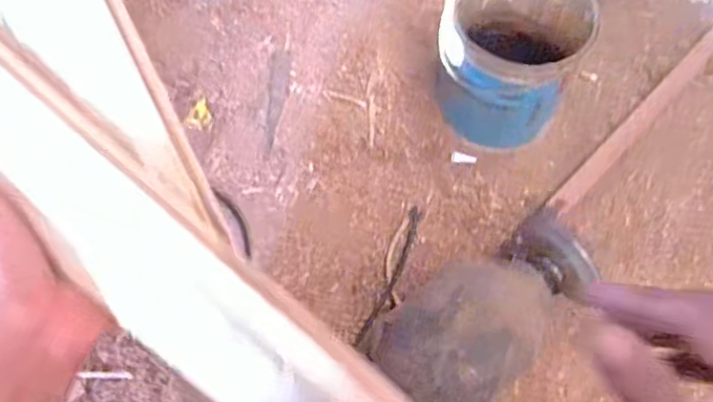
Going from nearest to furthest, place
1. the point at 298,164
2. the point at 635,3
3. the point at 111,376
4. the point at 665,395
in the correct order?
1. the point at 665,395
2. the point at 111,376
3. the point at 298,164
4. the point at 635,3

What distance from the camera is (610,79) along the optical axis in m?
0.932

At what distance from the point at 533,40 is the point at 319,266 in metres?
0.429

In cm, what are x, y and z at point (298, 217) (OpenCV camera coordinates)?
(-7.9, 2.3, 84.2)

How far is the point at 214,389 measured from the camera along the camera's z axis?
0.306m

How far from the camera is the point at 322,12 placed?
3.300ft

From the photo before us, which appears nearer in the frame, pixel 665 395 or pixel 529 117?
pixel 665 395

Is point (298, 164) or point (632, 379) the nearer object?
point (632, 379)

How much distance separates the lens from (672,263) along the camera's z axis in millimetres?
804

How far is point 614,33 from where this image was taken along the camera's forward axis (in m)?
0.983

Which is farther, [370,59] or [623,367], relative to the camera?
[370,59]

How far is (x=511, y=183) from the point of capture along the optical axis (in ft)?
2.793

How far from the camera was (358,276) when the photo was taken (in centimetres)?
79.2

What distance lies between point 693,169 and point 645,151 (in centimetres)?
7.5

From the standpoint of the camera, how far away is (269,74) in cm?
94.7

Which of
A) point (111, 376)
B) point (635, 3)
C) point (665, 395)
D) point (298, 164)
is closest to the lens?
point (665, 395)

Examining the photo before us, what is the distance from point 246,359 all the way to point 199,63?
73.0cm

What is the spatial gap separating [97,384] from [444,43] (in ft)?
1.990

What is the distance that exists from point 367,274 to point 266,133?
26.7cm

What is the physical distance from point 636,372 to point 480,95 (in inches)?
23.45

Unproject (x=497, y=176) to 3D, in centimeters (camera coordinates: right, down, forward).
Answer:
(20.3, -3.5, 85.5)

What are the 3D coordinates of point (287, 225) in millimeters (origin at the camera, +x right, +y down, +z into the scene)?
(-93, 35, 835)

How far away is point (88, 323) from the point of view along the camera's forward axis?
28.5cm
